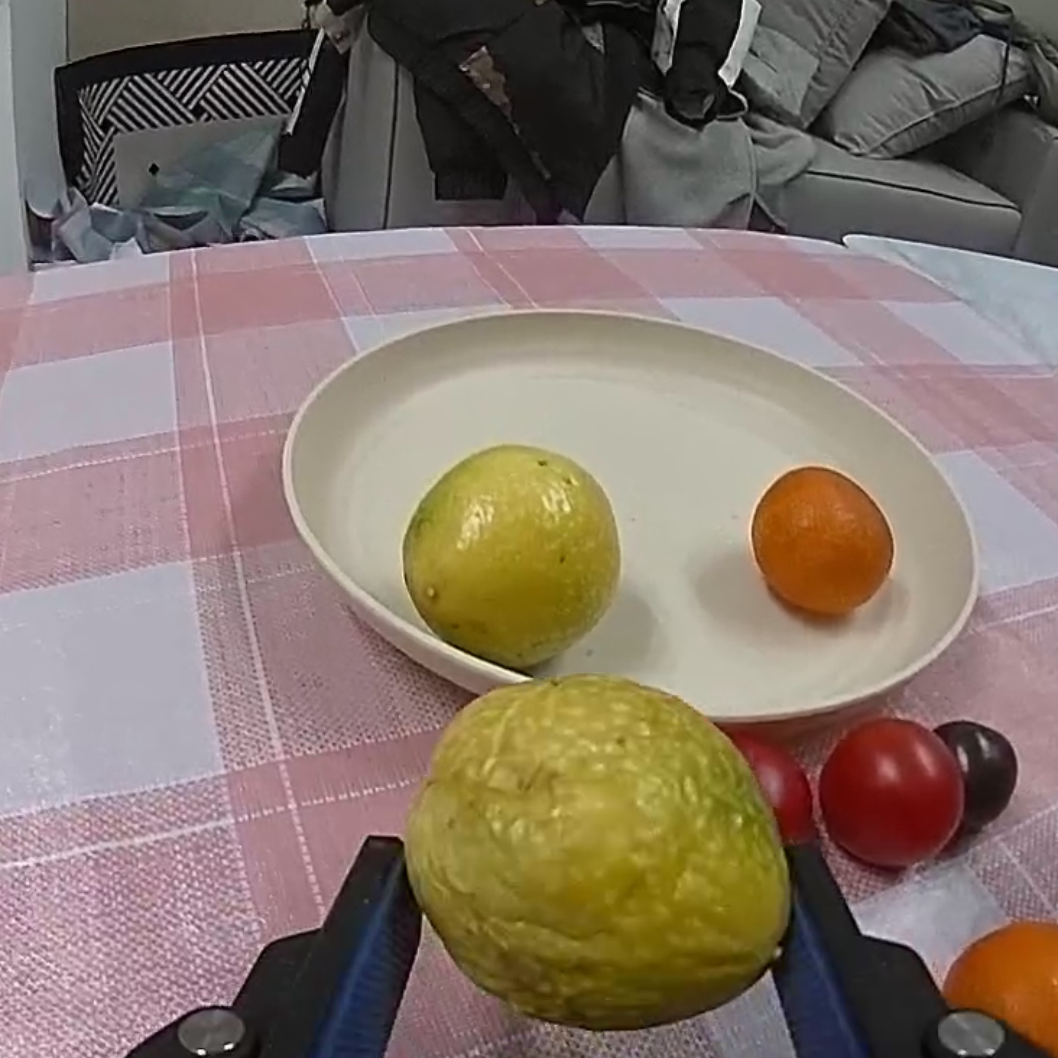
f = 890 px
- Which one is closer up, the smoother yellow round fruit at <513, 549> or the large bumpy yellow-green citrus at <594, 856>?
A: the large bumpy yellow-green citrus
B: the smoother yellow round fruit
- A
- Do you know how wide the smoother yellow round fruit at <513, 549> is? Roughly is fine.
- 0.05 meters
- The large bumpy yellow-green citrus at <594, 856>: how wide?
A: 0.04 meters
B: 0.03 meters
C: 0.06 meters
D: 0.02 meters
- A
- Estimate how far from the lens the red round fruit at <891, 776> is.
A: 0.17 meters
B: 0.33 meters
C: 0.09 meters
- A
